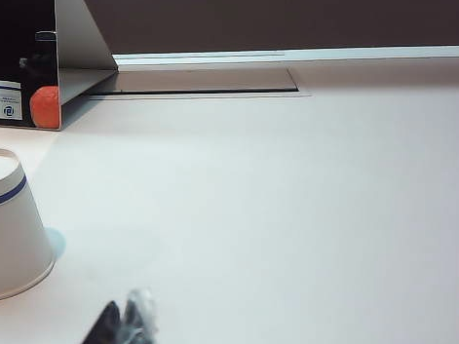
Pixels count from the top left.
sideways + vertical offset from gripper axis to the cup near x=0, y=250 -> Left by 104 mm, then down by 138 mm.
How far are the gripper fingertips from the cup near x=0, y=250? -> 227 mm.
